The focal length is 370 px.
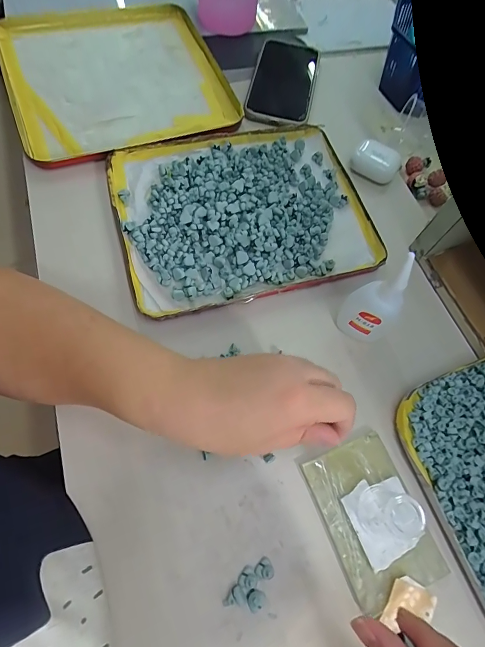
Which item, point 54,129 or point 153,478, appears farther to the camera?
point 54,129

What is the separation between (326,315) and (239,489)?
0.169 meters

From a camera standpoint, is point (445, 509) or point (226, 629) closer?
point (226, 629)

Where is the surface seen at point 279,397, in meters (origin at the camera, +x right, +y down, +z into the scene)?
(0.021, 0.043, 0.213)

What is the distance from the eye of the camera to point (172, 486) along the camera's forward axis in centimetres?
27.7

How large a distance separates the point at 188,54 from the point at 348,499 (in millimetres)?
511

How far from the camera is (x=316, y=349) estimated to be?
331 mm

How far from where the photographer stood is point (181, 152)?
16.15 inches

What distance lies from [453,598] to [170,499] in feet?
0.705

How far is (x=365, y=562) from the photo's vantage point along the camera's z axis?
26.4cm

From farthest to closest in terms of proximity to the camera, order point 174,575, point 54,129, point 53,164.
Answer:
point 54,129
point 53,164
point 174,575

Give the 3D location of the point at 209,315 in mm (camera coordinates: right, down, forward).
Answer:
(-29, -7, 333)

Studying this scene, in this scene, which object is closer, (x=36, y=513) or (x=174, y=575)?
(x=36, y=513)

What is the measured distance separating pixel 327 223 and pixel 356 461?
0.759ft

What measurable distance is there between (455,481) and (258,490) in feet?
0.499

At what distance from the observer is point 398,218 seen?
17.20 inches

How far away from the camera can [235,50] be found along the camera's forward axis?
0.513m

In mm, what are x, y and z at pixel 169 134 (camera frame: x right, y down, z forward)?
(-80, -207, 407)

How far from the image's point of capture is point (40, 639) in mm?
181

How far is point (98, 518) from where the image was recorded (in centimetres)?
26.4

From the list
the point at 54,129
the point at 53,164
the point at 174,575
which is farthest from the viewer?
the point at 54,129

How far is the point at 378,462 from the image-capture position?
0.960 ft

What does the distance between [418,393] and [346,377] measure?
59 mm
